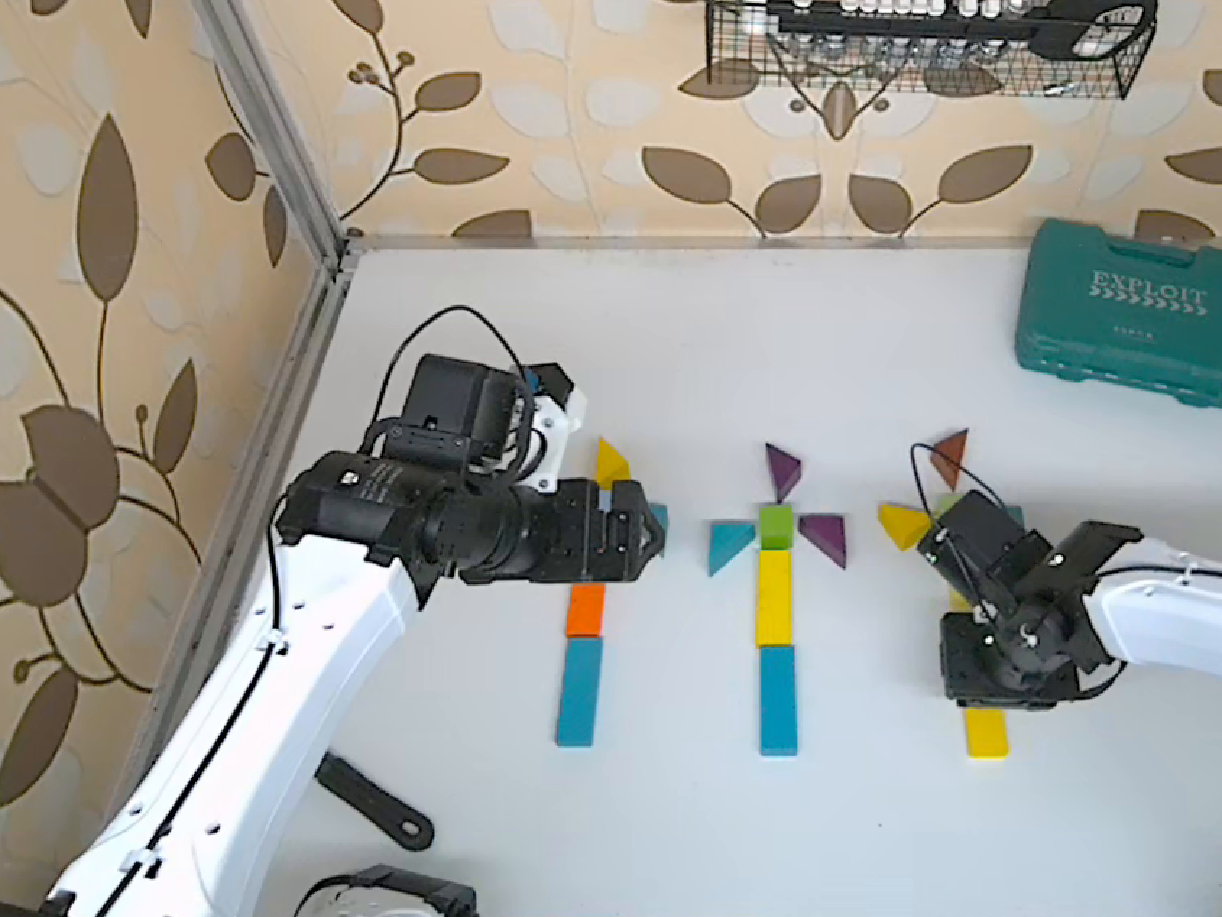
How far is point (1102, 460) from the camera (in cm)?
105.7
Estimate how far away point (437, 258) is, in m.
1.24
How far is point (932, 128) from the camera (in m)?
1.14
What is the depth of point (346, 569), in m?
0.51
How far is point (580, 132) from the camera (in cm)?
114.5
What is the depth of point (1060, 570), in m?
0.66
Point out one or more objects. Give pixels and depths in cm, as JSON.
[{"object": "orange long block", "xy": [587, 606], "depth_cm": 94.9}, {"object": "socket rail with sockets", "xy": [1088, 20], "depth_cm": 83.7}, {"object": "green plastic tool case", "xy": [1094, 307], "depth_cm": 110.9}]
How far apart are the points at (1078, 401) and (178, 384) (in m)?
0.87
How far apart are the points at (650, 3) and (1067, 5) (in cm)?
40.8
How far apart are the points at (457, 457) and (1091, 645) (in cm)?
39.1
